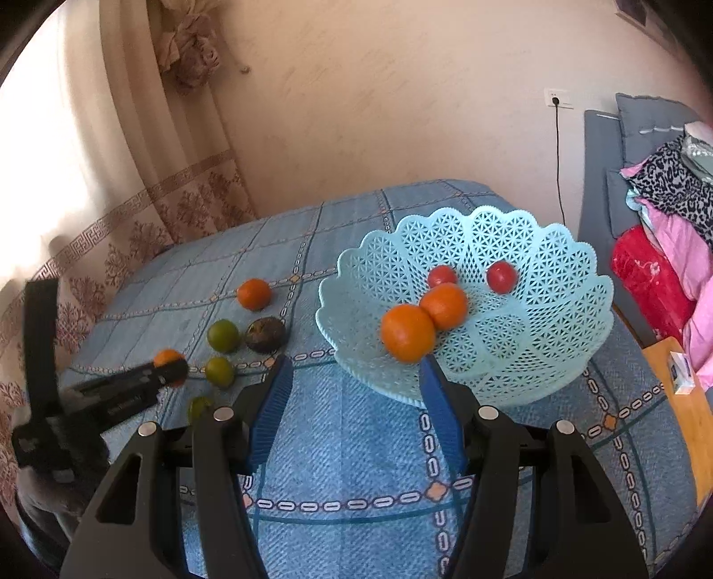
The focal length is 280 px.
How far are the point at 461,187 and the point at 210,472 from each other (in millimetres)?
500

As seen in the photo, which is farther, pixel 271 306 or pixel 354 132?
pixel 354 132

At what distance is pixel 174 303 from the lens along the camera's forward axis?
14.30 inches

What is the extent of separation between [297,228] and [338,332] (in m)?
0.334

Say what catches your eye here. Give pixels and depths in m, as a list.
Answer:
- pale blue lattice basket (535, 356): 0.158 m

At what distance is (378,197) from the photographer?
0.493 metres

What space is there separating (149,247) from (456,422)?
2.805 ft

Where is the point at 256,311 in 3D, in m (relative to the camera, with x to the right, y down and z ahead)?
(-0.113, 0.022, 0.305)

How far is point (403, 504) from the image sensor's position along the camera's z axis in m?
0.121

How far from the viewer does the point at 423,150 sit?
102.3 centimetres

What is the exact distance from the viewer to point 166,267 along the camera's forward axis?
1.602 feet

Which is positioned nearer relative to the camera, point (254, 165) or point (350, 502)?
point (350, 502)

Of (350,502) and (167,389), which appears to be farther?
(167,389)

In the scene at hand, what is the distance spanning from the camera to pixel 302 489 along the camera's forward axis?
14.3 cm

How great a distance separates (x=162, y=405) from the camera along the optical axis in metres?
0.216

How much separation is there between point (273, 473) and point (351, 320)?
0.127 m

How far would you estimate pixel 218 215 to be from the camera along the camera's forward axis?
1.050m

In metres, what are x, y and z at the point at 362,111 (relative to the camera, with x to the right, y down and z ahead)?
(0.033, -0.733, 0.936)
